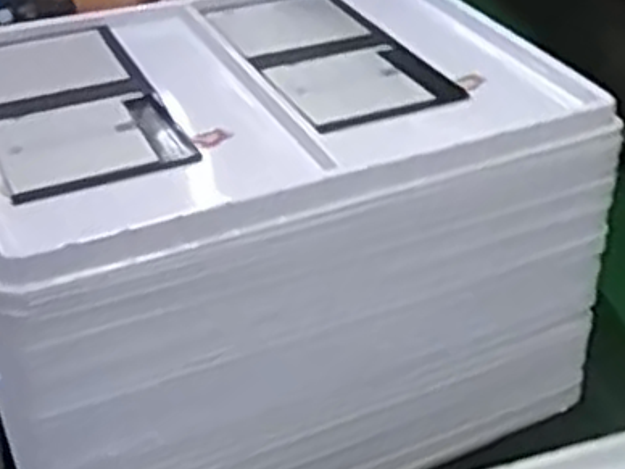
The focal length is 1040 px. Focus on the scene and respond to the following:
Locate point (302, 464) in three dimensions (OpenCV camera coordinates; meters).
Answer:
(-0.006, 0.126, 0.579)

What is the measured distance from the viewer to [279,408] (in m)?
0.547

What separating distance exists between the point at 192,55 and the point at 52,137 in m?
0.119

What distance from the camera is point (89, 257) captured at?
454mm

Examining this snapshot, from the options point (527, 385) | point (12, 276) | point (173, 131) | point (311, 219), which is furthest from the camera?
point (527, 385)

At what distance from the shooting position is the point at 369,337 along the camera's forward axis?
547mm

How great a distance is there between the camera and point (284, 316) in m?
0.512

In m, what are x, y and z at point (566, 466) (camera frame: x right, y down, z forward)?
(0.126, 0.115, 0.523)

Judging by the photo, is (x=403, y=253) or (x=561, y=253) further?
(x=561, y=253)

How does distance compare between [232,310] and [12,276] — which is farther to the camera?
[232,310]

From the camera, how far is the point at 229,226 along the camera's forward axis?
0.474m

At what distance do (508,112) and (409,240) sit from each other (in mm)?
91

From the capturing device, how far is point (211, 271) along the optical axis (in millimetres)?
481

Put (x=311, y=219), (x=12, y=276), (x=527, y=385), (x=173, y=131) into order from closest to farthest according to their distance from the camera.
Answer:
(x=12, y=276) → (x=311, y=219) → (x=173, y=131) → (x=527, y=385)

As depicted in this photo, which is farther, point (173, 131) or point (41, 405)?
point (173, 131)

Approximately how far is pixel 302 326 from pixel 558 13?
1.454m

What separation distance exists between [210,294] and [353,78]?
171 millimetres

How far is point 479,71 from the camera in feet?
1.946

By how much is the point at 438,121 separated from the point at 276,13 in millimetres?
177

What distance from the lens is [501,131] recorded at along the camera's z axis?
52.8 centimetres

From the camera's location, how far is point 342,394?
562mm

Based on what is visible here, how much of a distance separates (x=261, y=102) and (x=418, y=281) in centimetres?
12.9

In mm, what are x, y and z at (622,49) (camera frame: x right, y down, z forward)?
(535, -319, 1779)
